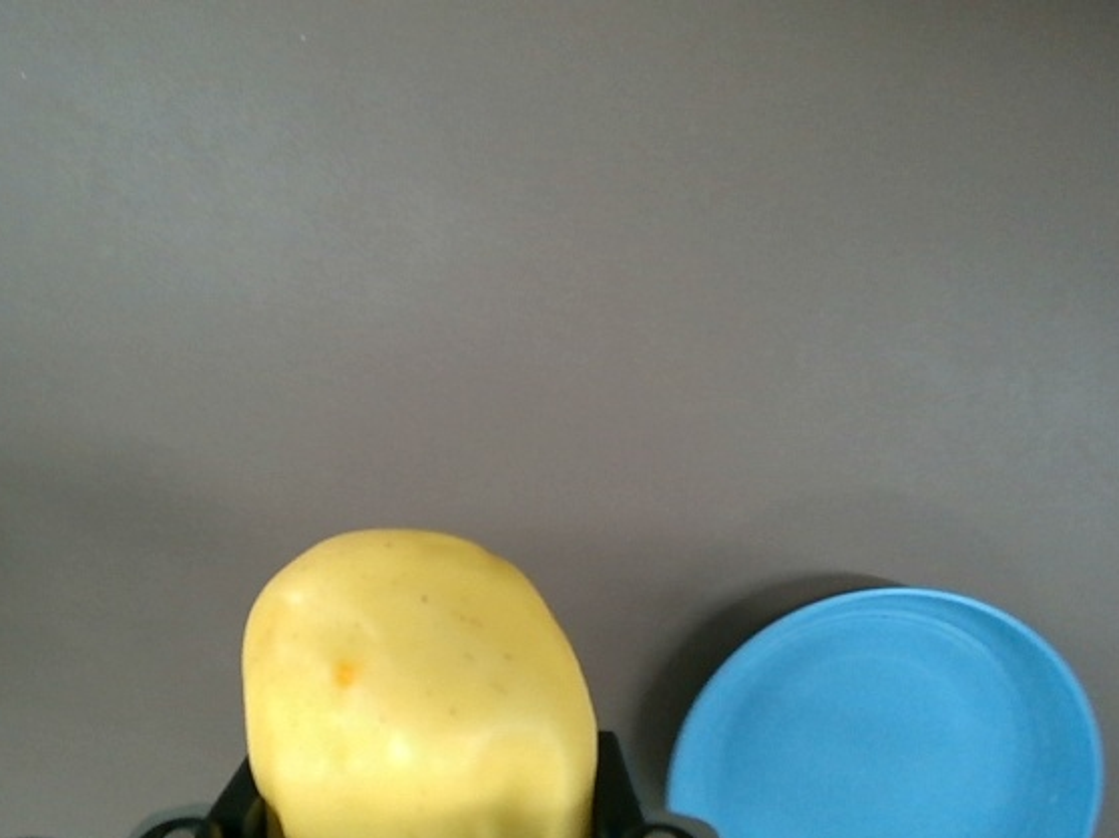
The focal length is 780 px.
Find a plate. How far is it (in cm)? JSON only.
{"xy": [892, 754], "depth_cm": 36.7}
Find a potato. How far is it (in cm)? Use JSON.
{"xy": [416, 742], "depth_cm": 11.8}
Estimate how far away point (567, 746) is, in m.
0.125
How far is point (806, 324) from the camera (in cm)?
34.6
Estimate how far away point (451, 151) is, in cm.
33.6
